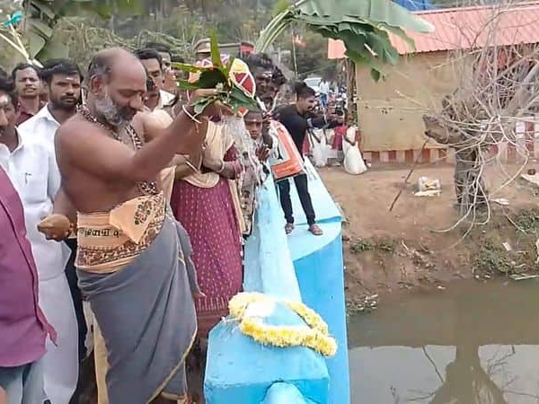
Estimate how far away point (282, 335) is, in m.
1.548
